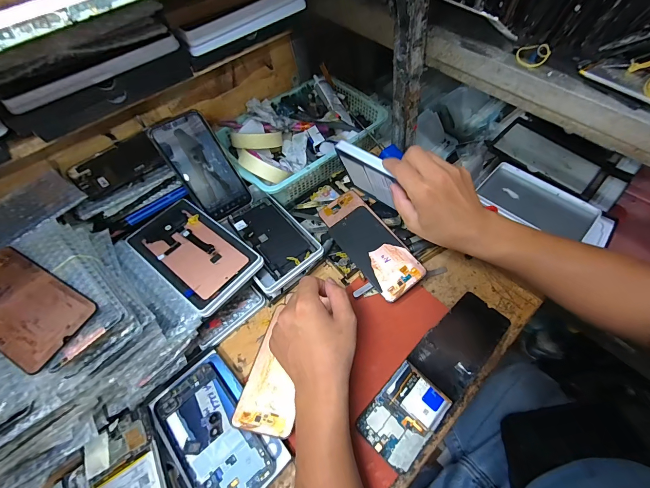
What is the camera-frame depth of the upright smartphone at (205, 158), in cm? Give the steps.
Opposite edges: (169, 119), (234, 211)
True span across the line of sight ≈ 16.7 cm
Span in the image = √((234 − 169)² + (211 − 119)²) = 113 px
Focal length ≈ 320 px
Depth = focal length × true span ÷ span in the image = 320 × 16.7 ÷ 113 = 47.3 cm
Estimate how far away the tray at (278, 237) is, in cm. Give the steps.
Opposite edges: (233, 212), (300, 279)
True span across the line of sight ≈ 14.1 cm
Span in the image = √((300 − 233)² + (279 − 212)²) = 95 px
Depth = focal length × true span ÷ span in the image = 320 × 14.1 ÷ 95 = 47.5 cm
